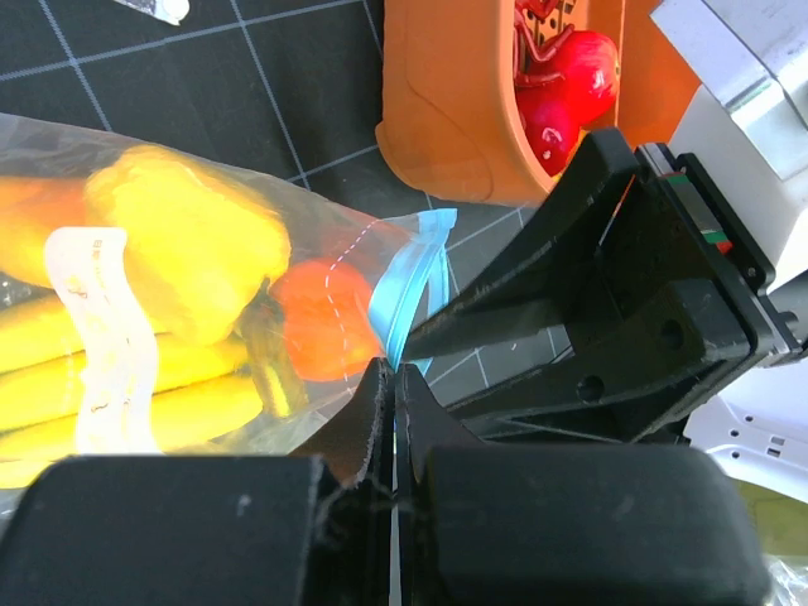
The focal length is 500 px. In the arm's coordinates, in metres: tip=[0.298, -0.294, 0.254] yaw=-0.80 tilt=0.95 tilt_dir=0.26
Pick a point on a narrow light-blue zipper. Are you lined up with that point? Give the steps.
Narrow light-blue zipper: pixel (410, 284)
Where the gripper would land if it went straight down: (248, 321)
Gap right in the picture ≈ 0.002 m
Gap up in the picture ≈ 0.024 m
Picture right, in the arm's axes = (cos(yaw), sin(yaw)) = (cos(-0.80), sin(-0.80)) = (0.697, -0.717)
Picture up, in the arm's axes = (-sin(yaw), cos(yaw)) = (0.717, 0.697)
Move = gap right × picture right + gap up × picture up = 0.002 × (0.697, -0.717) + 0.024 × (0.717, 0.697) = (0.019, 0.015) m
New position = tip + move = (0.298, -0.294) + (0.019, 0.015) = (0.317, -0.279) m
Length of the move = √(0.019² + 0.015²) = 0.024 m
Lined up (within 0.02 m)? 0.024 ≥ 0.02, so no
